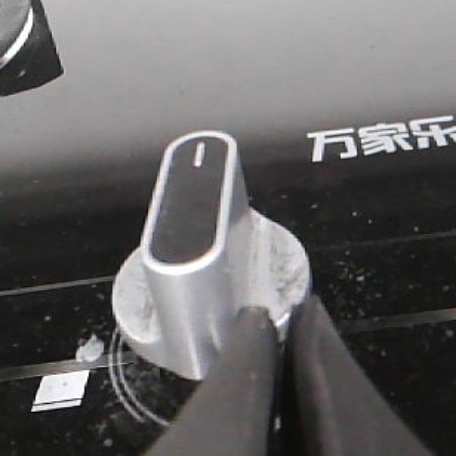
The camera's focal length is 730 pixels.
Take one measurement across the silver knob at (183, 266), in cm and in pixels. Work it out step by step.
Physical size ~ 3.8 cm
Edge pixels: (114, 311), (262, 216)
Apparent size = sqrt((262 - 114)**2 + (311 - 216)**2) = 176 px
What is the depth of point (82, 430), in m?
0.149
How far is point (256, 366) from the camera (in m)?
0.089
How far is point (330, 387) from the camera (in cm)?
8.1
